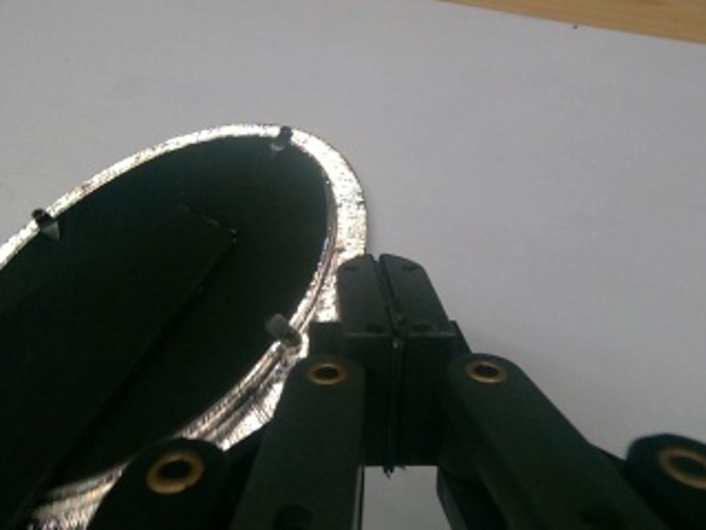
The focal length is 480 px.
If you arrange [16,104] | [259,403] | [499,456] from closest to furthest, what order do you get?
[499,456] < [259,403] < [16,104]

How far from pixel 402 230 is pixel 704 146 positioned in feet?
0.424

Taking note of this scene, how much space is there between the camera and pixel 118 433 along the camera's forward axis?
0.416ft

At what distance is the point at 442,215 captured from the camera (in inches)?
7.09

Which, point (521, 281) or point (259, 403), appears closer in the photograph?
point (259, 403)

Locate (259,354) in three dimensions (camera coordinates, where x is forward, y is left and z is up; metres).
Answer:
(0.135, 0.027, -0.025)

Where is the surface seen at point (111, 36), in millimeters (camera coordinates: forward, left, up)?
(271, 140, 133)

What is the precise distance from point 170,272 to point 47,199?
0.079m

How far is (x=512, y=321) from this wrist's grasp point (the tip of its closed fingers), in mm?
62

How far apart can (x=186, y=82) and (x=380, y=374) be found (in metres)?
0.216

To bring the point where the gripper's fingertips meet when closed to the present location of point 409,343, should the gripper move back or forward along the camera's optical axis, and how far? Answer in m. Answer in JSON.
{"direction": "back", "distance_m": 0.038}

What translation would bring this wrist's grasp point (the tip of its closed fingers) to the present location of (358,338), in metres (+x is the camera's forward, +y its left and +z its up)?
(-0.038, 0.004, -0.005)

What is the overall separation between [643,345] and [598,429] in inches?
1.26

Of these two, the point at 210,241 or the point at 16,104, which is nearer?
the point at 210,241

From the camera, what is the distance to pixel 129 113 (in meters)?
0.226

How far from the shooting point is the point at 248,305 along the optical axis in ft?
0.501

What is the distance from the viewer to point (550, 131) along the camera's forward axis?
20.5cm

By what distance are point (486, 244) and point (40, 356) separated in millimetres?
148

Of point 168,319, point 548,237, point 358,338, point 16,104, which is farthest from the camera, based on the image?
point 16,104

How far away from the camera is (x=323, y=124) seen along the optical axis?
0.703 feet

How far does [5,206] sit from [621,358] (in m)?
0.235

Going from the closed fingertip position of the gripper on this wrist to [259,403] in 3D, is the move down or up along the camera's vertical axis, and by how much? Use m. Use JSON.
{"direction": "down", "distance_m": 0.029}

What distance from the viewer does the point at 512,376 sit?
6.9 centimetres

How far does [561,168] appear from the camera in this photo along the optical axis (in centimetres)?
19.2

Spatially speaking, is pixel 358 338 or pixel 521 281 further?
pixel 521 281

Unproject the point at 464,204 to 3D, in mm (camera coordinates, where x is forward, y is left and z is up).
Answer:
(183, -42, 23)

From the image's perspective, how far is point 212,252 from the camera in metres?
0.164
